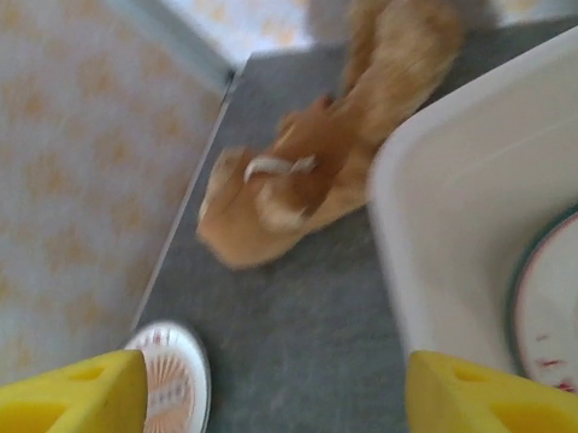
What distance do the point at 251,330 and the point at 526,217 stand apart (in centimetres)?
28.6

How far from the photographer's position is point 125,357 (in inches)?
3.34

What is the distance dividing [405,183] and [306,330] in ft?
0.795

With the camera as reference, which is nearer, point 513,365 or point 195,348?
point 513,365

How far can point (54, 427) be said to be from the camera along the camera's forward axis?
0.063 meters

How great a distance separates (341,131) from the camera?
38.9cm

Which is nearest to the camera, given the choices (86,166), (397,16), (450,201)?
(450,201)

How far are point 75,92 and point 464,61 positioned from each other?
1.476 feet

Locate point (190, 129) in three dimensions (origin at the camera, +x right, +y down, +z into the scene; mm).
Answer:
(-149, -133, 705)

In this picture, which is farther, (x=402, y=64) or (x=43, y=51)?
(x=43, y=51)

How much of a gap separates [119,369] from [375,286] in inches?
14.35

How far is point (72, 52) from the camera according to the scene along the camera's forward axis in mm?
557

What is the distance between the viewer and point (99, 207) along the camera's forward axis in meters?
0.614

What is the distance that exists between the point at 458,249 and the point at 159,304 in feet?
1.319

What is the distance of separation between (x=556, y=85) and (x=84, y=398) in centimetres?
24.5

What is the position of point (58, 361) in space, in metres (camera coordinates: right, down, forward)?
(-0.297, 0.187, 0.603)

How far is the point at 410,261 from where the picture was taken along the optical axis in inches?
8.81

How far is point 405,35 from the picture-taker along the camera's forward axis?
1.146 feet

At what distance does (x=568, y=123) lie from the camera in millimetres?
253

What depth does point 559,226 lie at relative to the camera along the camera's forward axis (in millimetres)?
313

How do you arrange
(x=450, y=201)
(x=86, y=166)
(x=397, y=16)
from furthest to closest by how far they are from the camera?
(x=86, y=166) > (x=397, y=16) > (x=450, y=201)

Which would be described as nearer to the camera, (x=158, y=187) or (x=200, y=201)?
(x=200, y=201)

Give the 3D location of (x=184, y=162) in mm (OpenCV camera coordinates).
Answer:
(-158, -82, 706)
